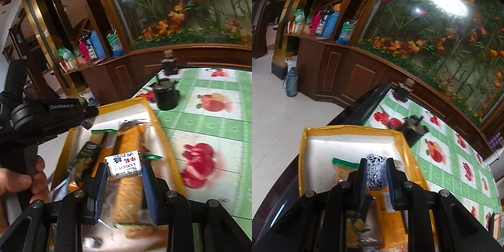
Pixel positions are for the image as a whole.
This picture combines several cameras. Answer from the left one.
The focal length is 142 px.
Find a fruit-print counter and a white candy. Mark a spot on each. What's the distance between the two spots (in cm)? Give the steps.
Fruit-print counter: at (240, 118), depth: about 22.4 cm
White candy: at (124, 166), depth: about 11.9 cm
Difference in the image plane: about 25.6 cm
Depth difference = 22.4 - 11.9 = 10.5 cm
Total distance = sqrt(difference in the image plane^2 + depth difference^2) = sqrt(25.6^2 + 10.5^2) = 27.7 cm
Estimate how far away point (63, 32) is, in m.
1.598
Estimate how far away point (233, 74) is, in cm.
35.1
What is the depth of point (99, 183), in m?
0.089
